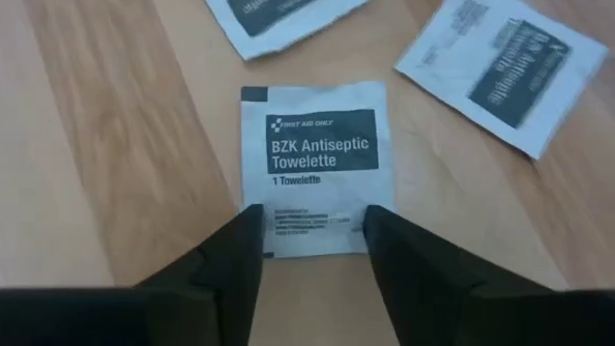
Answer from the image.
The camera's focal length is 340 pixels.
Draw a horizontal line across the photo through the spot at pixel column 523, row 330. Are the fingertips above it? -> yes
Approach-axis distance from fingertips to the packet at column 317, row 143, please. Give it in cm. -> about 0.9 centimeters
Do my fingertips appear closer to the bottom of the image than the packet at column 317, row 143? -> yes
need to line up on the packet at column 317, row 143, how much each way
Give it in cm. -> left by 0.0 centimeters, then up by 2.2 centimeters
